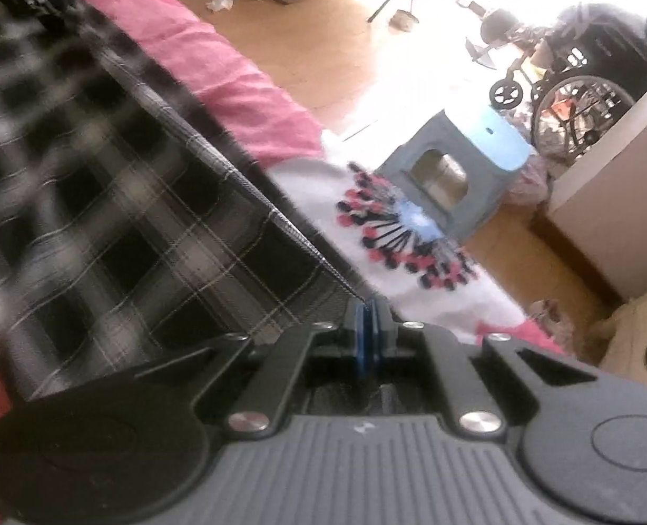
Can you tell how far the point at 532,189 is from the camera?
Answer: 1.015 metres
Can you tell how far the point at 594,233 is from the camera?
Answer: 1.023 metres
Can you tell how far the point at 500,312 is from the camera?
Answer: 0.287 metres
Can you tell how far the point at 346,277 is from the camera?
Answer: 0.249 metres
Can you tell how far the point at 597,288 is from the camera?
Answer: 1.082 metres
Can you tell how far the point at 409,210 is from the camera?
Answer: 0.309 metres
